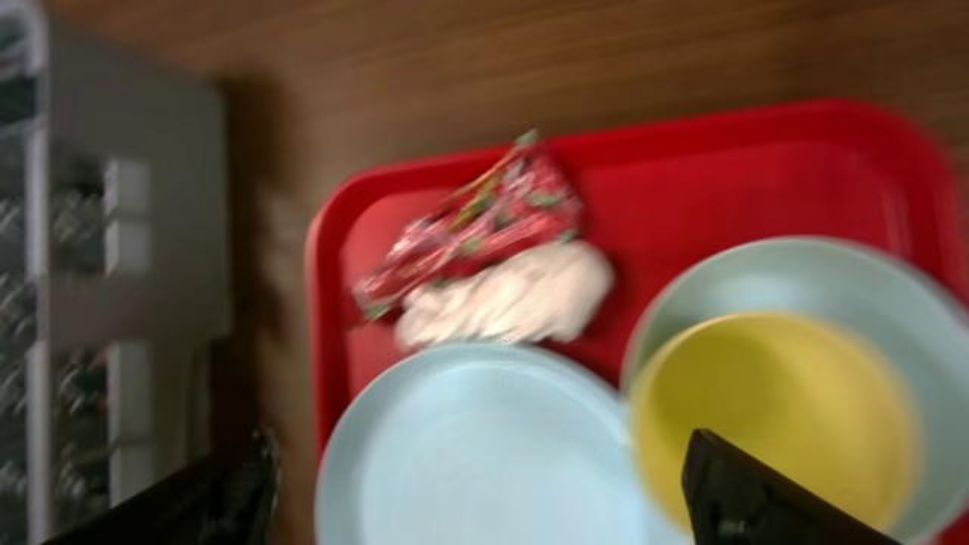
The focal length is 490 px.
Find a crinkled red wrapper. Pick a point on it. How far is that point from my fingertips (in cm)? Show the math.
Where the fingertips would meet: at (478, 451), depth ≈ 9.5 cm
Crinkled red wrapper: at (512, 211), depth ≈ 24.5 cm
Ahead = object depth - fingertip depth = 24.5 - 9.5 = 15.0 cm
Right of the fingertips ≈ 1.6 cm
Down from the fingertips ≈ -6.5 cm
Straight-line distance = sqrt(ahead^2 + right^2 + down^2) = sqrt(15.0^2 + 1.6^2 + (-6.5)^2) = 16.4 cm
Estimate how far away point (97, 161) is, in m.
0.233
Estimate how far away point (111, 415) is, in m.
0.235
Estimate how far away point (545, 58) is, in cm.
26.1
